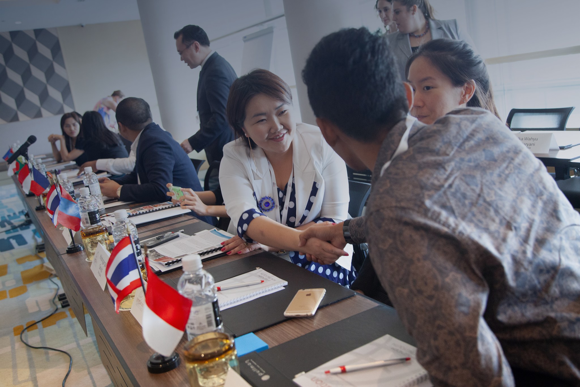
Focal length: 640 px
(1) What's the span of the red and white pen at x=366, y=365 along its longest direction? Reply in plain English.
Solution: The estimated length of the red and white pen at x=366, y=365 is 16 centimeters.
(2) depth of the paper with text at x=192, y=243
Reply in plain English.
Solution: In camera coordinates, the paper with text at x=192, y=243 has a depth of 212 centimeters.
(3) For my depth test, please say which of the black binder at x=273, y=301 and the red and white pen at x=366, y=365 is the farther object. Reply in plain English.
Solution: For the black binder at x=273, y=301 versus the red and white pen at x=366, y=365, the deeper object is the black binder.
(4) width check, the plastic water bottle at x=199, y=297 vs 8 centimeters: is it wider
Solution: no
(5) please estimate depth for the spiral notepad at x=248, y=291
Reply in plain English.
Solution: Relative to the camera, the spiral notepad at x=248, y=291 sits at a depth of 164 centimeters.
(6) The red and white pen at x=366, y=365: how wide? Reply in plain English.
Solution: A gripper closing on the red and white pen at x=366, y=365 needs an opening of about 1 centimeter.
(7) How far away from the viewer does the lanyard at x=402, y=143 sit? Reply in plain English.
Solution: The range from the camera to the lanyard at x=402, y=143 is 114 centimeters.
